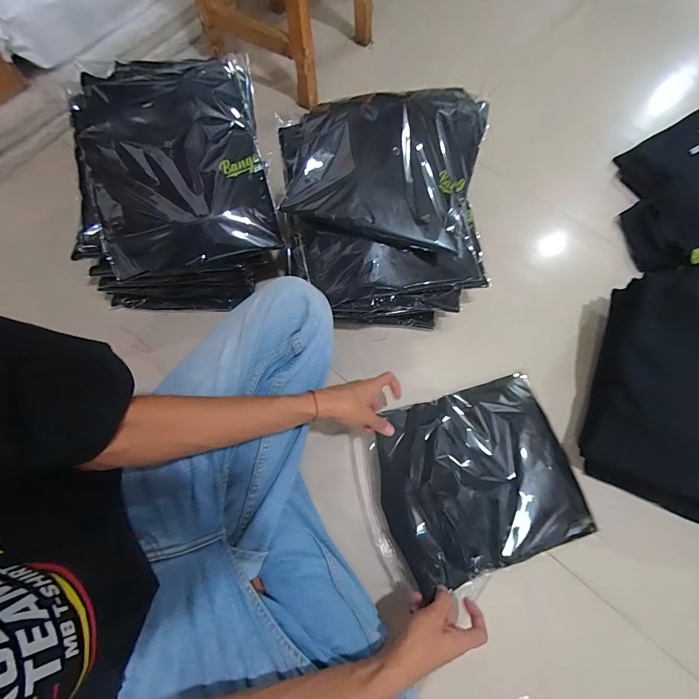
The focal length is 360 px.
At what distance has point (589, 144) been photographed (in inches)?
33.52

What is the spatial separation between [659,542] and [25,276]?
1.411m

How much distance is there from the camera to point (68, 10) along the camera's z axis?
32.70 inches

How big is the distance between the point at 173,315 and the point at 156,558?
44.4 cm

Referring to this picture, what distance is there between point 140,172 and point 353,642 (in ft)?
2.512

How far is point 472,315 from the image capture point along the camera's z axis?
704mm

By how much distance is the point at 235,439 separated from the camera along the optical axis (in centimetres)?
43.2

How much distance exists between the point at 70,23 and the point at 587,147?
126.2 cm

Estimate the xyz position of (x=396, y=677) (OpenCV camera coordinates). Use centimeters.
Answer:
(5.1, 35.9, 39.2)

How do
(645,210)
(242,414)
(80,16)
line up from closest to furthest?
1. (242,414)
2. (645,210)
3. (80,16)

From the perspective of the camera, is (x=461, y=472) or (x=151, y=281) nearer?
(x=461, y=472)

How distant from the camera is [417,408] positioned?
0.600 meters

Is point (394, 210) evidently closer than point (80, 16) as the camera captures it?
Yes

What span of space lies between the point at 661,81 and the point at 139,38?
2333 millimetres

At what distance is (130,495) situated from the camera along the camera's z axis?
445 mm

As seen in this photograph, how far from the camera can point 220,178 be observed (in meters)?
0.593

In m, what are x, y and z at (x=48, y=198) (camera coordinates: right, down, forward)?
(-0.724, -0.363, 0.861)

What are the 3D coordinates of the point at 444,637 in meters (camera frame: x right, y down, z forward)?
(0.114, 0.344, 0.428)

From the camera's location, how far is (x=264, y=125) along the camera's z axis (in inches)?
35.47

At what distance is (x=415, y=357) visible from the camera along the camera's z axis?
2.211 ft

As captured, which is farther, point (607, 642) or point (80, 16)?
point (80, 16)

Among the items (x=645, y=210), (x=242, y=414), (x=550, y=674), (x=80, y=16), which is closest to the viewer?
(x=242, y=414)

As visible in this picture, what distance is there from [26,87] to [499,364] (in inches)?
48.41
